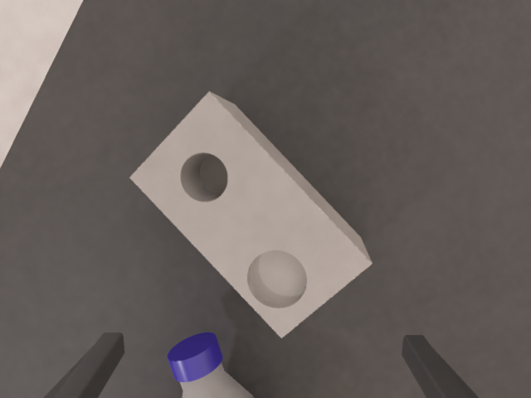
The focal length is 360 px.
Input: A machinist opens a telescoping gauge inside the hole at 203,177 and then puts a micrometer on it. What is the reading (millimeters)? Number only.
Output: 25
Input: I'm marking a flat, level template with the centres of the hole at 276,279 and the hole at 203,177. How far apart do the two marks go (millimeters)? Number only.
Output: 63
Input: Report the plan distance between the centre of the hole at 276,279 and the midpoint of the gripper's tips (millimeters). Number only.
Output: 3
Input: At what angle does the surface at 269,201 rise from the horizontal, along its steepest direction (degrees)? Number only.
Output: 0
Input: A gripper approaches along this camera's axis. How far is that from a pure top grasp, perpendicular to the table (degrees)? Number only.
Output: 12
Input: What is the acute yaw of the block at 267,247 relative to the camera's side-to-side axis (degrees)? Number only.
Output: 46
